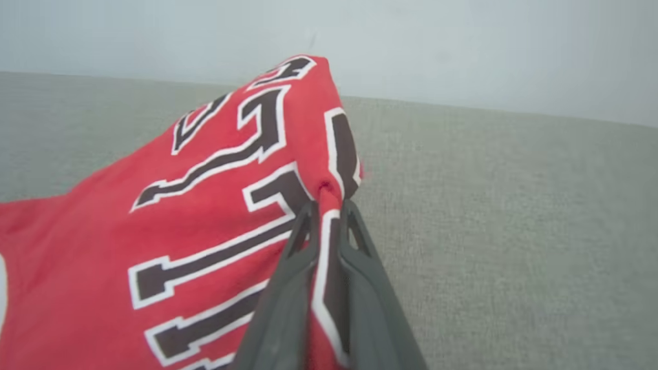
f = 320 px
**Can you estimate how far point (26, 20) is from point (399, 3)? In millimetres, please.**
588 millimetres

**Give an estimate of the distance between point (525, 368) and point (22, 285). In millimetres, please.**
About 272 millimetres.

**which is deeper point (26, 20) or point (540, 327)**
Probably point (26, 20).

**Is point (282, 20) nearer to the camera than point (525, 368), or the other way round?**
Should be point (525, 368).

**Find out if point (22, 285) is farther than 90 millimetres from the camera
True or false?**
True

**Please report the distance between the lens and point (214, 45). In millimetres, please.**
It's roughly 485 millimetres from the lens.

